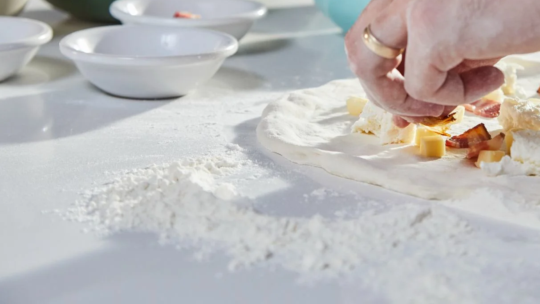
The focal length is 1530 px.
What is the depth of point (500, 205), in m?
0.839
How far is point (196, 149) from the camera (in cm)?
91.0
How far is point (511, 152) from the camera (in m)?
0.882
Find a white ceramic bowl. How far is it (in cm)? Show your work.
Position in the image: (148, 58)
Endpoints: (61, 51), (232, 54)
Apparent size = √((232 − 61)² + (54 − 51)²) = 171 px
True size ≈ 11.0 cm
Depth = focal length × true size / apparent size = 1530 × 11.0 / 171 = 98.4 cm
